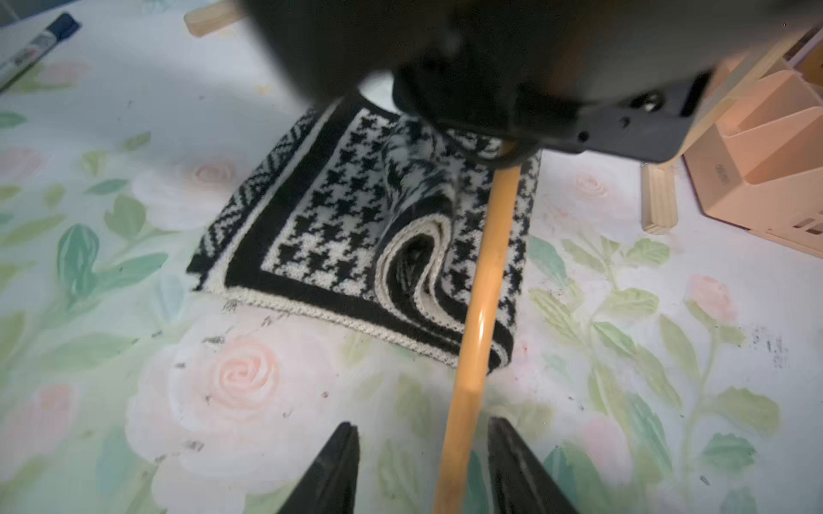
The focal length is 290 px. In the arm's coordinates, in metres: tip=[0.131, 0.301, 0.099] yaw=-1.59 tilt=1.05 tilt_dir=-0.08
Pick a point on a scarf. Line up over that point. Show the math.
Scarf: pixel (339, 223)
Spot straight below the gripper: (399, 449)
Error right in the image ≈ -0.055 m
Error up in the image ≈ 0.142 m
Image right, in the arm's axes = (cos(yaw), sin(yaw)) = (cos(-1.59), sin(-1.59)) = (-0.019, -1.000)
Image up, in the arm's axes = (-sin(yaw), cos(yaw)) = (1.000, -0.019)
Move = error right × image right + error up × image up = -0.055 × (-0.019, -1.000) + 0.142 × (1.000, -0.019) = (0.143, 0.052) m
New position = tip + move = (0.131, 0.301) + (0.143, 0.052) = (0.274, 0.353) m
Distance to move = √(0.143² + 0.052²) = 0.152 m
Lined up to begin with (within 0.02 m)? 0.152 ≥ 0.02, so no
